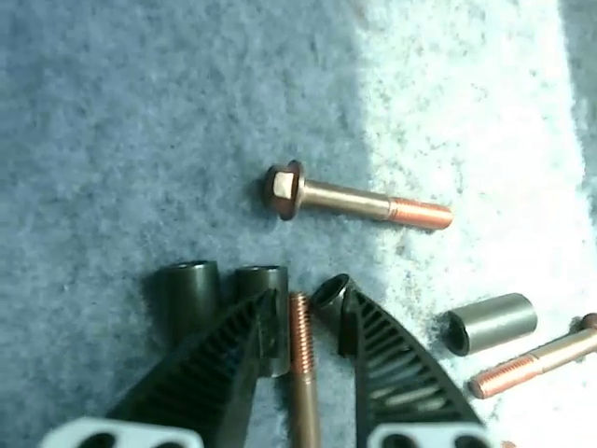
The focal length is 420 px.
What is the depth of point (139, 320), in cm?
13.3
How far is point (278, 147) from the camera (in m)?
0.148
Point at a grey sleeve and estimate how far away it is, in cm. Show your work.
Pixel: (490, 322)
Edge pixels: (443, 338), (533, 308)
Size in pixels = √((533 − 443)² + (338 − 308)²) = 95 px
True size ≈ 3.6 cm
Distance from the camera = focal length × true size ÷ size in pixels = 420 × 3.6 ÷ 95 = 15.9 cm
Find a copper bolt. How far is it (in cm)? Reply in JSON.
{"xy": [298, 369], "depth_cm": 14.2}
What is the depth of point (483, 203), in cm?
17.5
